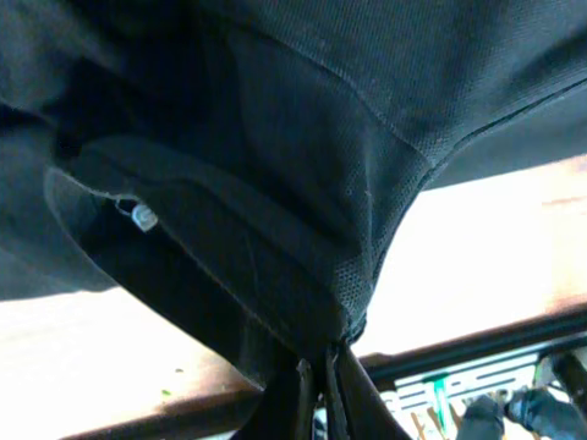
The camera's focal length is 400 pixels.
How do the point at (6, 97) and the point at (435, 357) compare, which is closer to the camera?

The point at (6, 97)

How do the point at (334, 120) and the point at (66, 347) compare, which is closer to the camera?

The point at (334, 120)

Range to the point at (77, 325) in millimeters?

About 274 mm

